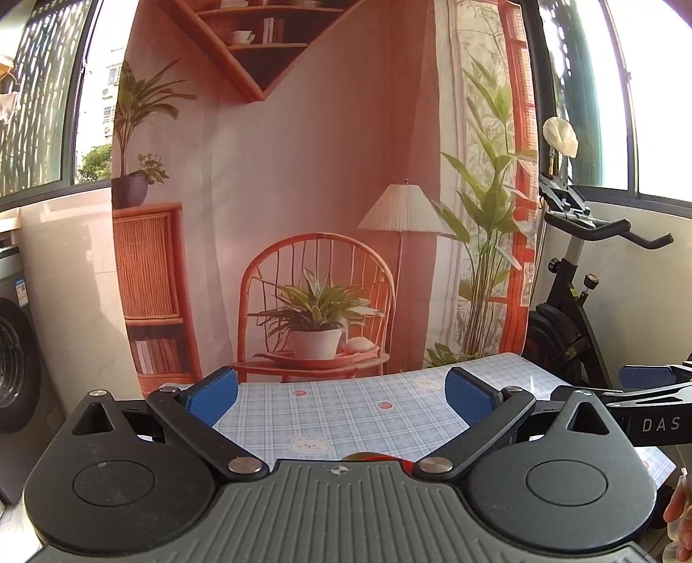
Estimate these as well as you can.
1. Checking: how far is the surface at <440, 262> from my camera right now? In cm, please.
It's roughly 86.1cm from the lens.
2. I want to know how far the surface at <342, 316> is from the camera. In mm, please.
Approximately 844mm.
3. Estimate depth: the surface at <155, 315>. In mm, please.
Close to 733mm.
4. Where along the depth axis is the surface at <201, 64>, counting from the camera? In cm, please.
Depth: 59.0cm.
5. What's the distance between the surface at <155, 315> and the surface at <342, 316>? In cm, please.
That's roughly 48.9cm.
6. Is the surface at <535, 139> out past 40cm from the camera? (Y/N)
Y
